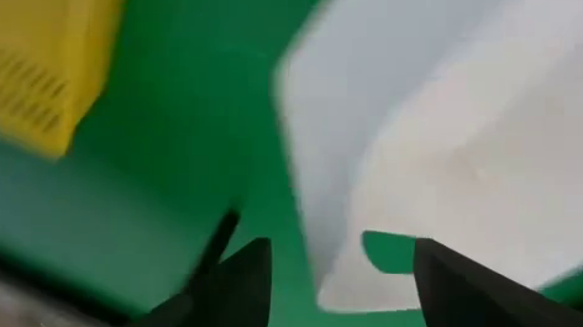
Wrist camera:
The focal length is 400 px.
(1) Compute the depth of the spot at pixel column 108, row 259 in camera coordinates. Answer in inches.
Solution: Approx. 15.0 in.
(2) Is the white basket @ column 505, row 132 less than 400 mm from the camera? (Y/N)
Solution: Y.
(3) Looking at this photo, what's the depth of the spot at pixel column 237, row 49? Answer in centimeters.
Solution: Approx. 24.5 cm.
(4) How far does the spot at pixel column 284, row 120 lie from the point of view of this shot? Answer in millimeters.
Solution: Approx. 255 mm.
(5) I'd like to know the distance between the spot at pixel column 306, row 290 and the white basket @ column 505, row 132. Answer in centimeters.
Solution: Approx. 20.8 cm.
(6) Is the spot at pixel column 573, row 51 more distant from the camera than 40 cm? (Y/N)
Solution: N.
